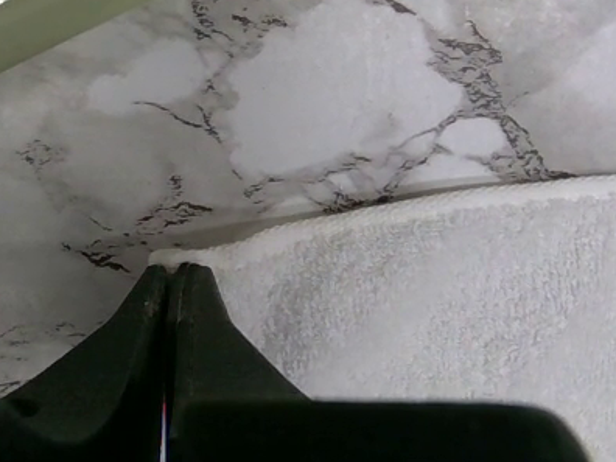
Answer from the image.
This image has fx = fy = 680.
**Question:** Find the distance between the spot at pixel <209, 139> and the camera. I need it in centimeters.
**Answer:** 15.6

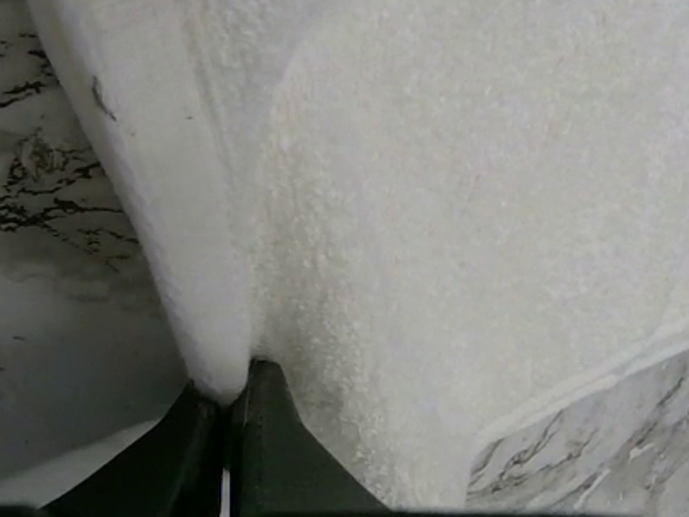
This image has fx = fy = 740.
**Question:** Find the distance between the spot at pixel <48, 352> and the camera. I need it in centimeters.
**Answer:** 12.3

